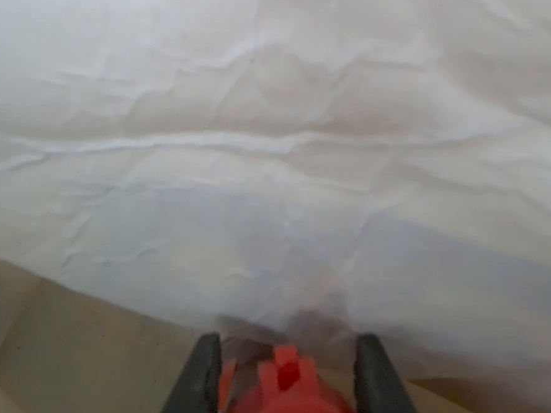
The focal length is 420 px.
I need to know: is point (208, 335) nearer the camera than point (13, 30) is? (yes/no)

no

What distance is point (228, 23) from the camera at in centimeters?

roughly 5.7 cm

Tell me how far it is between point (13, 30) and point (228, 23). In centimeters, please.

roughly 3.3 cm

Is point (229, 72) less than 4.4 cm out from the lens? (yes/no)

no

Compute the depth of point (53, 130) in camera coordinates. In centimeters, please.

roughly 6.6 cm

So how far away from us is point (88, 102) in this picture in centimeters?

roughly 6.4 cm

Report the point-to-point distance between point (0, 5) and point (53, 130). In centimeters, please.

roughly 1.9 cm

